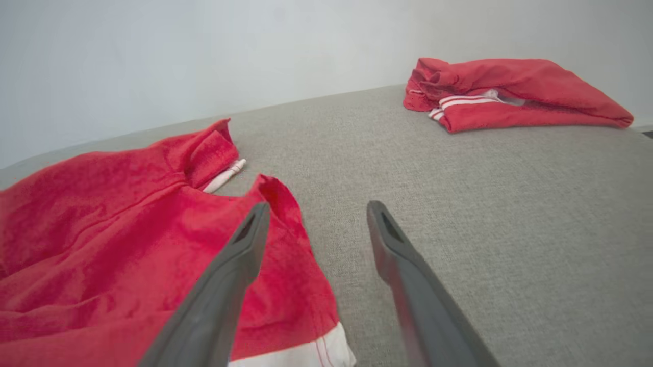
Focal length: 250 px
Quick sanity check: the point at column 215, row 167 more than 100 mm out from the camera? Yes.
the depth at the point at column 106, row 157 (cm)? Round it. 20 cm from the camera.
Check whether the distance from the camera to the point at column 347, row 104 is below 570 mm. Yes.
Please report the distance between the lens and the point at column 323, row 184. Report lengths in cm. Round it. About 22 cm.
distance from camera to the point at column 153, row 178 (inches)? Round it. 8 in from the camera.
